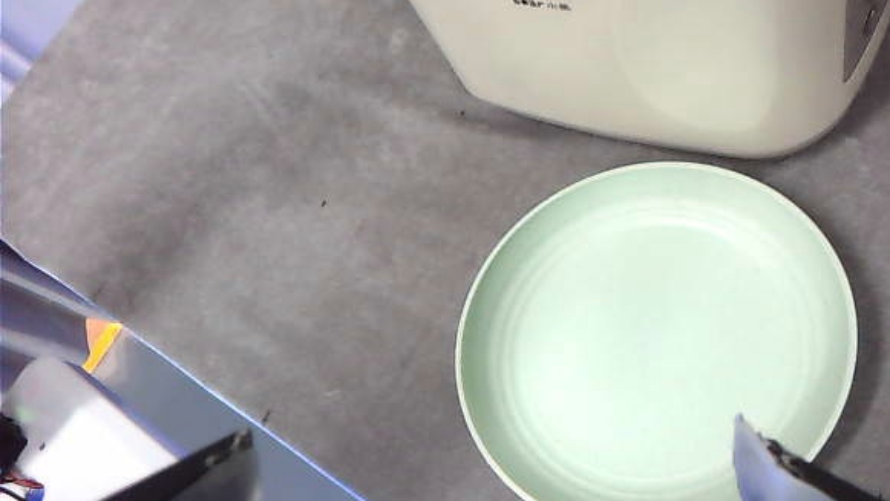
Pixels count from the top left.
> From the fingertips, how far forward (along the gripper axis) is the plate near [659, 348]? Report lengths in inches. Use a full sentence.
Along the gripper's pointing direction, the plate near [659, 348] lies ahead of the fingertips by 8.6 inches.
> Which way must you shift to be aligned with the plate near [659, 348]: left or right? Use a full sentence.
To center on the plate near [659, 348], the arm must translate right.
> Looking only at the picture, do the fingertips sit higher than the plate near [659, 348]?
No.
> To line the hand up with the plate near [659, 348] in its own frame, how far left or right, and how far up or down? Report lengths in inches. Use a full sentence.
The in-plane displacement from the gripper axis to the plate near [659, 348] amounts to 3.3 inches right and 3.0 inches down.
